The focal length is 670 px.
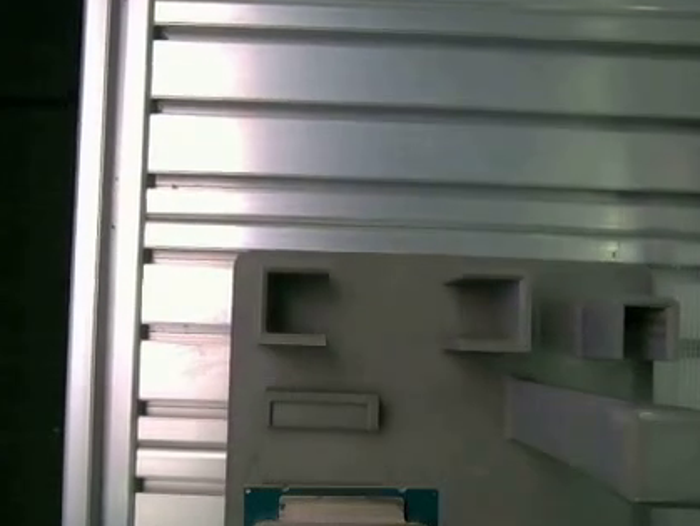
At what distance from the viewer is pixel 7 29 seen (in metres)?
1.191

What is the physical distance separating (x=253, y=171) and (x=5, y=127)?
1.028 metres

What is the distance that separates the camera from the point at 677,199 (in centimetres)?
36.9

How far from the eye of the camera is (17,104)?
3.885 ft

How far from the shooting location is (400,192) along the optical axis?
1.174 feet

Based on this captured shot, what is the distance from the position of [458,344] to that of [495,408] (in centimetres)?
5.5

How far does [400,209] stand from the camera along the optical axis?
357 millimetres

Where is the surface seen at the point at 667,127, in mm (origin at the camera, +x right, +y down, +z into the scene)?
(169, -72, 373)

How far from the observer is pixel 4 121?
118.1cm

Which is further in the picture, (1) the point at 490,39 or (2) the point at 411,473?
(1) the point at 490,39

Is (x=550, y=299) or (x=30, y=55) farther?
(x=30, y=55)

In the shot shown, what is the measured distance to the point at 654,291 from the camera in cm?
35.9

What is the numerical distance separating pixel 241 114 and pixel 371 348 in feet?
0.463

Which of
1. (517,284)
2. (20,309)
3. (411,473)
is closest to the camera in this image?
(517,284)

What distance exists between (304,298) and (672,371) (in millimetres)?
198

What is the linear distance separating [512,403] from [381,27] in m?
0.209

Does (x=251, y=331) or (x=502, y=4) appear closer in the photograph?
(x=251, y=331)

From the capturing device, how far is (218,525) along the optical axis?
0.331m

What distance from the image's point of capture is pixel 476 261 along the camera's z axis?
1.155 ft

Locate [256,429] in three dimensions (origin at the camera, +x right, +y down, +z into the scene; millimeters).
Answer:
(-48, 85, 331)

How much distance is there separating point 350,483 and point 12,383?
1016 millimetres

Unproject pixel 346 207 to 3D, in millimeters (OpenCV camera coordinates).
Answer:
(-2, -29, 355)

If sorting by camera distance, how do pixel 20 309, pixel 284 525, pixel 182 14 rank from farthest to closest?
pixel 20 309, pixel 182 14, pixel 284 525
